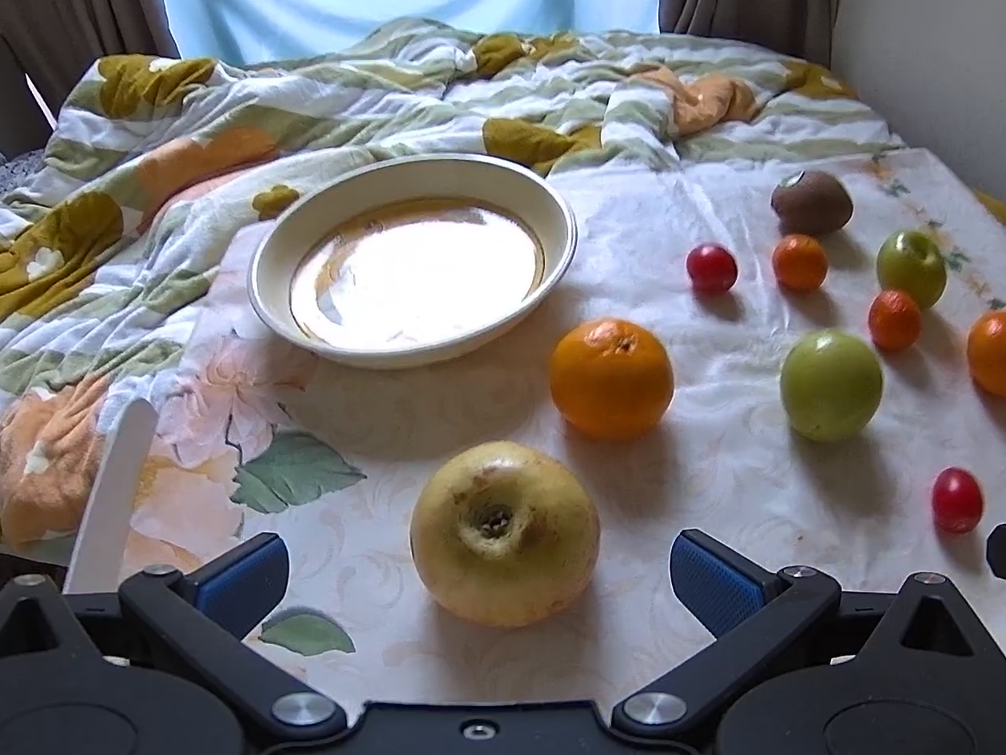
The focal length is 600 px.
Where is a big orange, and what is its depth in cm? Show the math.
Pixel: (609, 371)
Opposite edges: (549, 379), (673, 379)
Size in the image = 673 - 549 = 124 px
Real size ≈ 5.7 cm
Distance = focal length * real size / size in the image = 600 * 5.7 / 124 = 27.6 cm
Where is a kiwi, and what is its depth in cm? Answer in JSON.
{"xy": [813, 205], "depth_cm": 34.8}
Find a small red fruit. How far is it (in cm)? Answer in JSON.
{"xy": [711, 266], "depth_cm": 32.4}
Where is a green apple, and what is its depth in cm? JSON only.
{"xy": [831, 374], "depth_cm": 24.0}
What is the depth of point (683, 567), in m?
0.13
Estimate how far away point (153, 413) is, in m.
0.30
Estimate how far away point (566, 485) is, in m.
0.21
